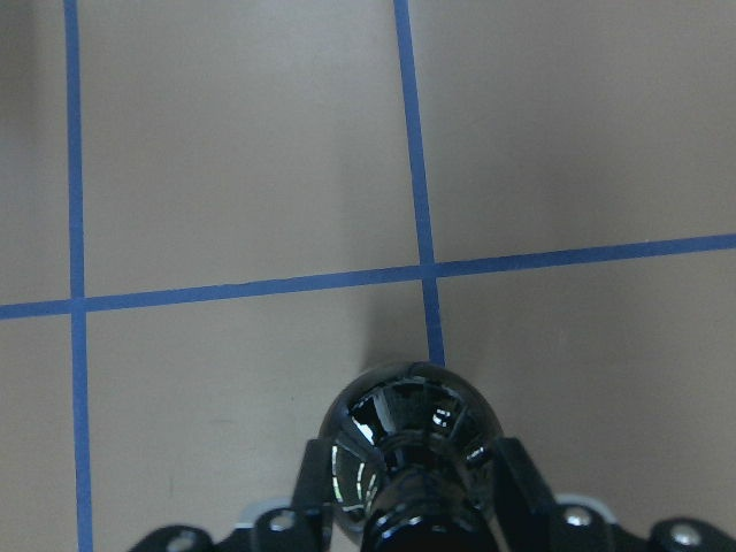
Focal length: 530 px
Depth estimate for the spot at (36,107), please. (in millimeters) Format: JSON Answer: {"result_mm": 384}
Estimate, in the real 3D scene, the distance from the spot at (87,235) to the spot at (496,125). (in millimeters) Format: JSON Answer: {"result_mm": 295}
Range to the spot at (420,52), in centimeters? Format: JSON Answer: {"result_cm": 37.6}
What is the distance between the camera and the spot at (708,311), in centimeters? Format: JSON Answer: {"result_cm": 34.9}
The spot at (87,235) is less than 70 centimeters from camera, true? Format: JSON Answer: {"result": true}
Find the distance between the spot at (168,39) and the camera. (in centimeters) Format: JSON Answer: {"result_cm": 38.6}
